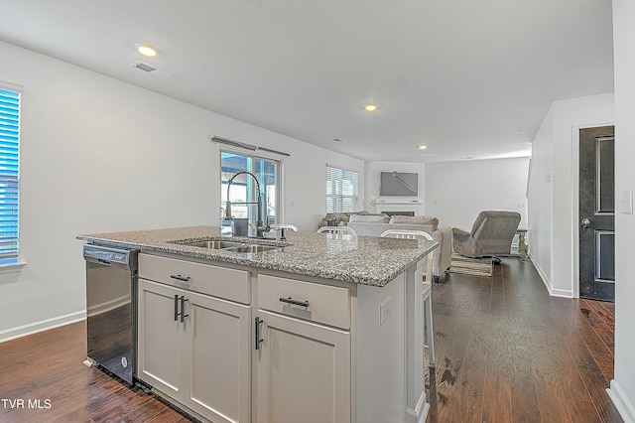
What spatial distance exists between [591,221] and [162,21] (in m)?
4.61

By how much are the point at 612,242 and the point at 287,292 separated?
13.2ft

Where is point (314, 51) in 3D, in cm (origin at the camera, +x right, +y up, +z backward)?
(-3, 131, -255)

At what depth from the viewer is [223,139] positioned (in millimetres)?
4414

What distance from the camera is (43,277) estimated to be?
9.00ft

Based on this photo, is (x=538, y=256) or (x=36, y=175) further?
(x=538, y=256)

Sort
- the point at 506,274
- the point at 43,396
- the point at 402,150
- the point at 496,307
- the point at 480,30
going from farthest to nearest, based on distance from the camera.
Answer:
the point at 402,150 > the point at 506,274 > the point at 496,307 > the point at 480,30 > the point at 43,396

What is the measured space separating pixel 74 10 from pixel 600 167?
5.01 metres

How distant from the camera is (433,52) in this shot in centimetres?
253

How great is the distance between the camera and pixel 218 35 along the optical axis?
2316mm

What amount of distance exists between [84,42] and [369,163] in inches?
281

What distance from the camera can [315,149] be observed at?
6523 mm

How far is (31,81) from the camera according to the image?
8.64ft

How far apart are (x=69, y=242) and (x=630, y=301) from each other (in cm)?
410

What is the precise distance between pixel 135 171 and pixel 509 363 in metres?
3.83

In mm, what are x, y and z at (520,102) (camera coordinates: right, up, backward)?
(2453, 1313, -3768)

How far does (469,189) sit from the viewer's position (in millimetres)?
8922

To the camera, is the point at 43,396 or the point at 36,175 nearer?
the point at 43,396

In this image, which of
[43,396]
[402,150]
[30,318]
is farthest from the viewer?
[402,150]

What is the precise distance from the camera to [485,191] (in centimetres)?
869

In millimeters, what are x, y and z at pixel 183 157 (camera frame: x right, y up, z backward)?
(-1683, 677, -3902)

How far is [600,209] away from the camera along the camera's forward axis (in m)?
3.48

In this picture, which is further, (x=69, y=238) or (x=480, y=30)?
(x=69, y=238)
